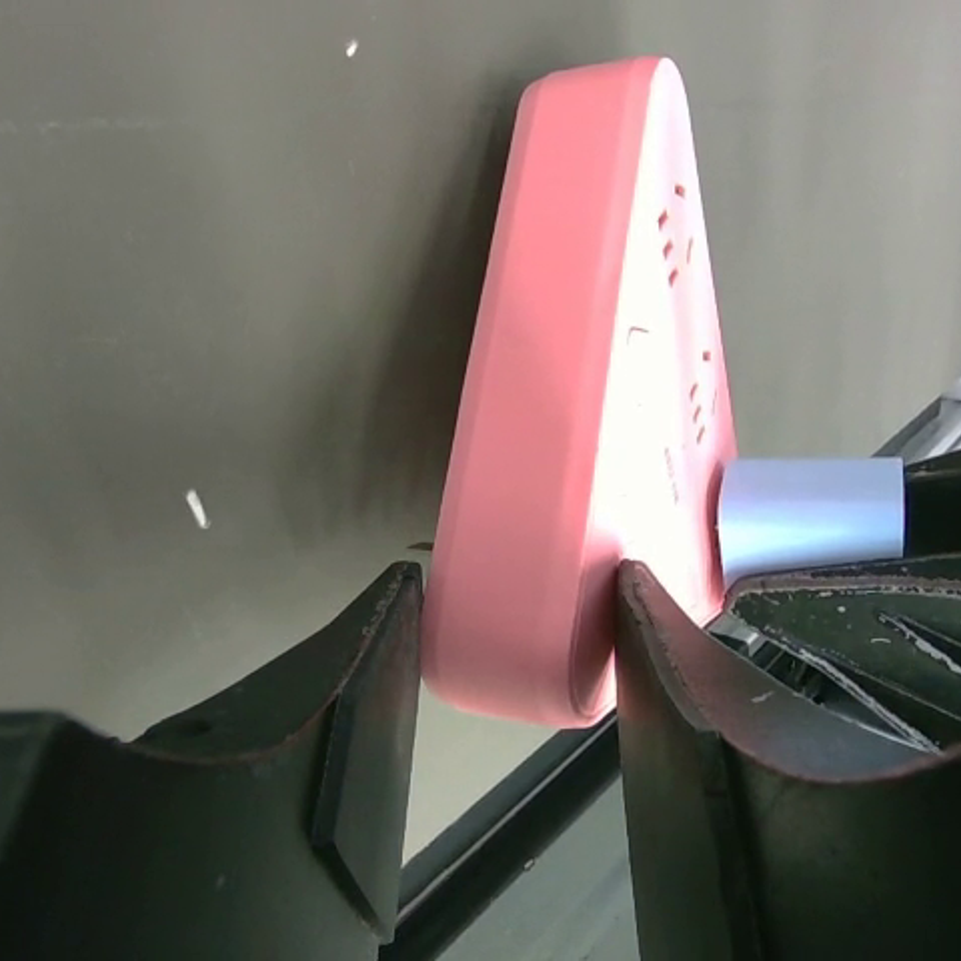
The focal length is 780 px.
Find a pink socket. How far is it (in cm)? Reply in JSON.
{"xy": [593, 441], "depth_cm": 13.5}
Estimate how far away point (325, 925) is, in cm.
7.5
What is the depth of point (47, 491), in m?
0.122
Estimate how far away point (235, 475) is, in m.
0.146
